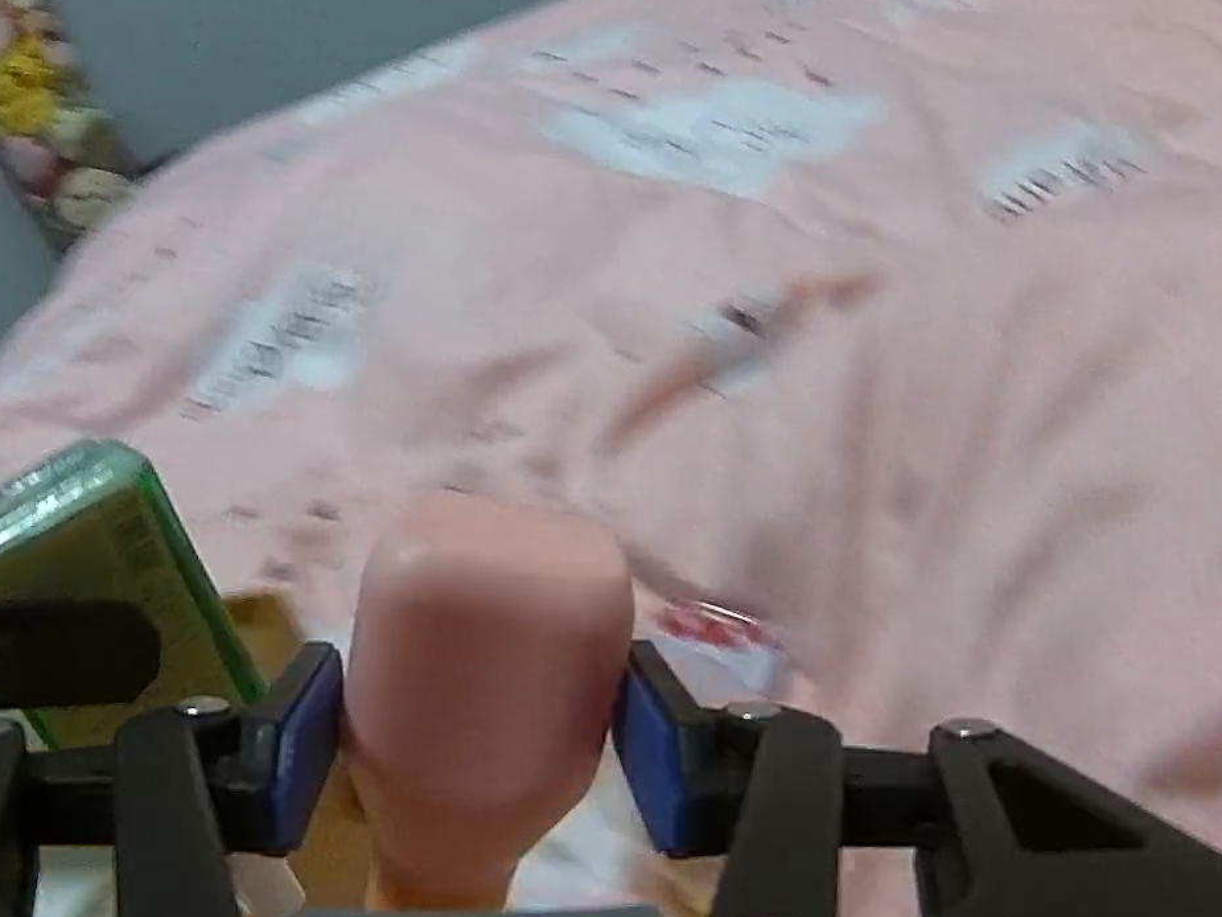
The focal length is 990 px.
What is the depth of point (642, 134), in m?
0.697
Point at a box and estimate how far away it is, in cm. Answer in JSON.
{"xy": [272, 624], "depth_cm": 29.6}
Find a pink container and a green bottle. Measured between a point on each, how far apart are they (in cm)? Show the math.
Pink container: pixel (490, 677), depth ≈ 12.5 cm
Green bottle: pixel (101, 551), depth ≈ 17.3 cm
Difference in the image plane ≈ 7.2 cm
Depth difference = 17.3 − 12.5 = 4.8 cm
Distance = √(difference in the image plane² + depth difference²) = √(7.2² + 4.8²) = 8.7 cm
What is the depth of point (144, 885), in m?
0.065
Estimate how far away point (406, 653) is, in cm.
12.6
